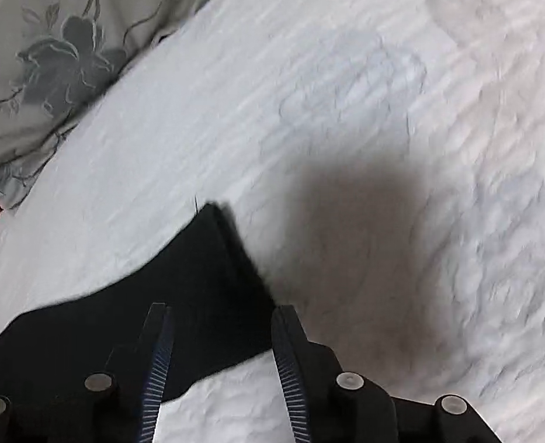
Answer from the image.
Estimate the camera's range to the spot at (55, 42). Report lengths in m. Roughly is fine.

0.33 m

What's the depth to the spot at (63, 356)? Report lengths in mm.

292 mm

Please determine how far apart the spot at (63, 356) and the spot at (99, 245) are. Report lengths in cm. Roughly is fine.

12 cm

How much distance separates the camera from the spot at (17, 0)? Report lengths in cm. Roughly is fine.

28 cm

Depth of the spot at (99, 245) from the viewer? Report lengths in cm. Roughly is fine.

32 cm

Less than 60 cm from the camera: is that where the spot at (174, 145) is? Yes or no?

Yes

